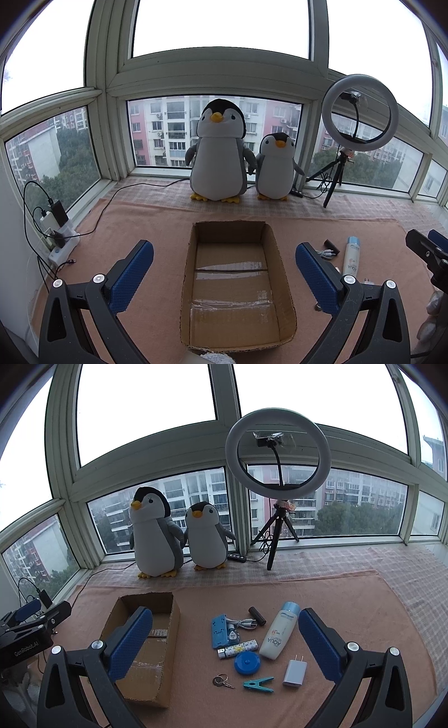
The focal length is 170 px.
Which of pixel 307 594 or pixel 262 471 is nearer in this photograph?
pixel 307 594

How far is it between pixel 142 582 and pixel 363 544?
2.974 ft

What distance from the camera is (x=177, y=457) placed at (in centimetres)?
43.7

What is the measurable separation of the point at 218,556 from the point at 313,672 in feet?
1.38

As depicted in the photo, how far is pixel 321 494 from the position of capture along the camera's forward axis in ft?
1.77

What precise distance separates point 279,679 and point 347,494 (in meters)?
0.67

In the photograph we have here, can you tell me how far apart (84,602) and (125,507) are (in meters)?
0.41

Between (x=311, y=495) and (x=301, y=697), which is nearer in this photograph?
(x=301, y=697)

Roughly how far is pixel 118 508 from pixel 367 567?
98.7 cm

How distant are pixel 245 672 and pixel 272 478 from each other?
0.55m

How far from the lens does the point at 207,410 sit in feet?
1.25

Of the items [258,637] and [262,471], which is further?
[262,471]

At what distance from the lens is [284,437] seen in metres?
0.37

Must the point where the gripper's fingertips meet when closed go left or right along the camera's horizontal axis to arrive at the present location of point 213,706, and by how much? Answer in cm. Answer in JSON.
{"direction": "left", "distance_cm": 2.2}

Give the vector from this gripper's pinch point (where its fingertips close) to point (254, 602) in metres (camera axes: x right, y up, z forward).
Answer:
(0.072, -0.076, 0.297)

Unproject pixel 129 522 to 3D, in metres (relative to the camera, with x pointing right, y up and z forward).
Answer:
(-0.397, 0.149, 0.637)

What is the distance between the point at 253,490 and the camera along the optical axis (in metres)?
0.44

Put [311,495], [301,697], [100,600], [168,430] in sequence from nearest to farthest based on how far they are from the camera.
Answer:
[301,697] < [168,430] < [100,600] < [311,495]

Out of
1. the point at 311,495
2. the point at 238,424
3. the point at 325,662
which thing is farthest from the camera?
the point at 311,495

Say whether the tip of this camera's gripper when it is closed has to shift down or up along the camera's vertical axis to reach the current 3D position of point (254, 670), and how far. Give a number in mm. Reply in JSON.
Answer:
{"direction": "down", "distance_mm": 167}

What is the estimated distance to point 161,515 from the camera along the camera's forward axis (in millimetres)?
504

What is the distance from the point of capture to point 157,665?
0.29 m

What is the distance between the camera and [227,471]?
481mm

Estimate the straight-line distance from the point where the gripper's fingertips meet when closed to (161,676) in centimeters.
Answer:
21.0

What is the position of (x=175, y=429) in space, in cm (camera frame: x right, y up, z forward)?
(-14.8, 38.2, 39.1)

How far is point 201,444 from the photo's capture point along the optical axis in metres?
0.41

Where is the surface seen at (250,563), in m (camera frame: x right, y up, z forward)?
(0.086, -0.016, 0.576)
